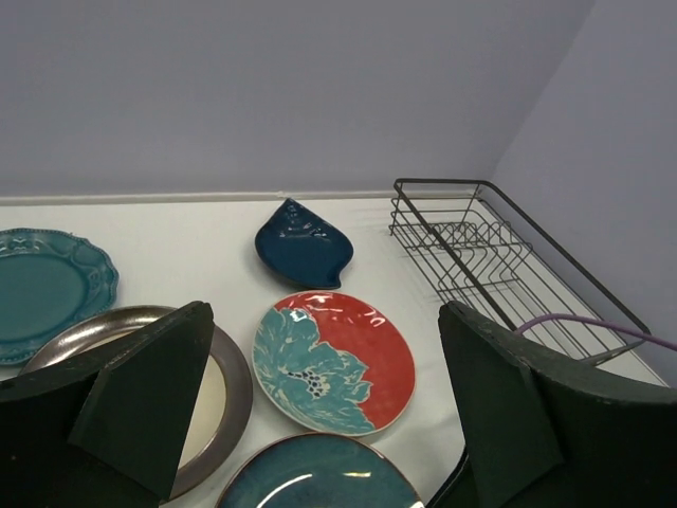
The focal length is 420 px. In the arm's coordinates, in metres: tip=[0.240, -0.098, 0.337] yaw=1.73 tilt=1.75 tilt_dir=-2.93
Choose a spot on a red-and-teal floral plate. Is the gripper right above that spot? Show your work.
Red-and-teal floral plate: at (332, 362)
Spot straight below the gripper: below the picture
Offset right in the picture ~ 0.086 m
Offset up in the picture ~ 0.222 m
Picture right, in the arm's axes = (cos(yaw), sin(yaw)) = (cos(1.73), sin(1.73)) = (-0.159, 0.987)
Picture up, in the arm's axes = (-sin(yaw), cos(yaw)) = (-0.987, -0.159)
Move = offset right * picture right + offset up * picture up = 0.086 * (-0.159, 0.987) + 0.222 * (-0.987, -0.159) = (-0.233, 0.050) m
Target = tip + move = (0.240, -0.098) + (-0.233, 0.050) = (0.007, -0.048) m
Length of the move = sqrt((-0.233)**2 + 0.050**2) = 0.238 m
Lined up (within 0.02 m)? 0.238 >= 0.02, so no
